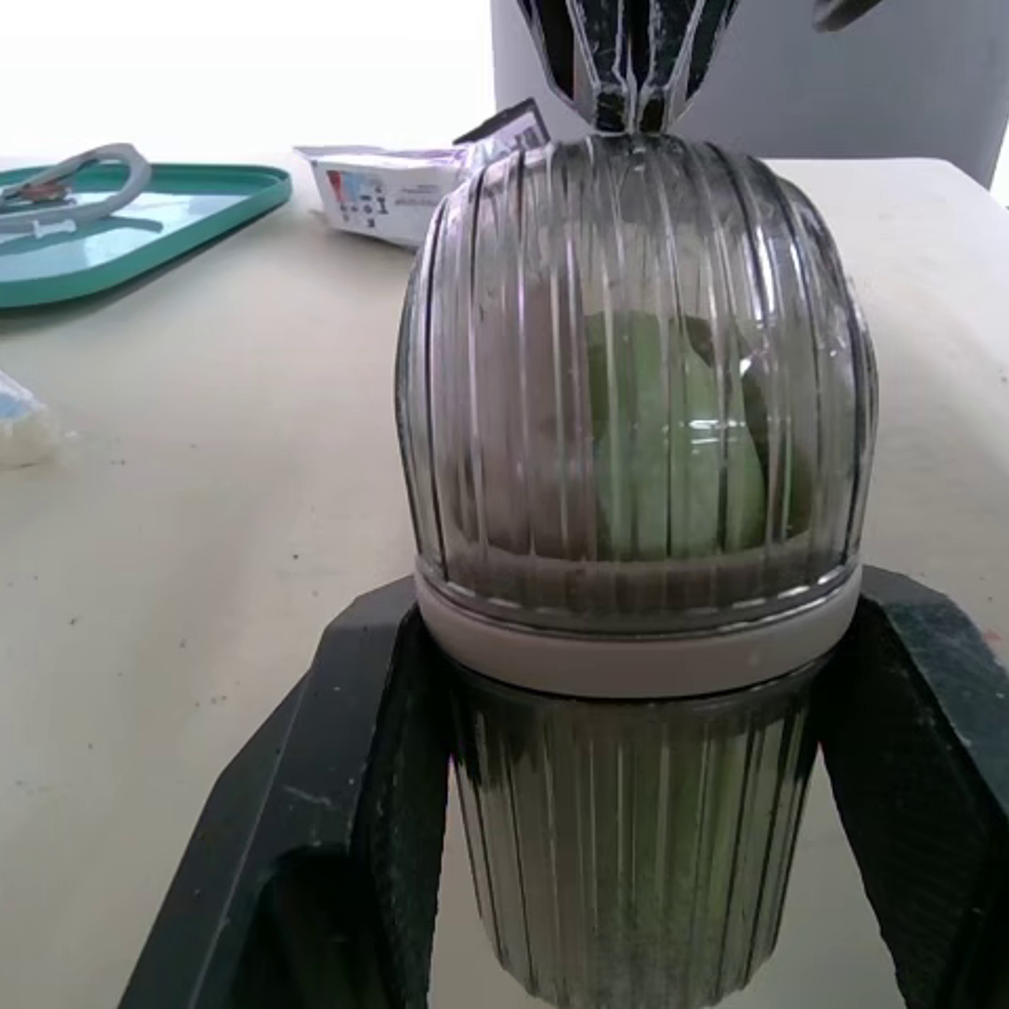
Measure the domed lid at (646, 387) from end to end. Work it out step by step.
Actual size ≈ 4.1 cm
Edge pixels: (398, 387), (873, 387)
Size in the image = 873 - 398 = 475 px
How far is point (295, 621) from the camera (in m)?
0.190
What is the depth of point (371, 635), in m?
0.075
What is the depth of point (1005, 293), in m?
0.349
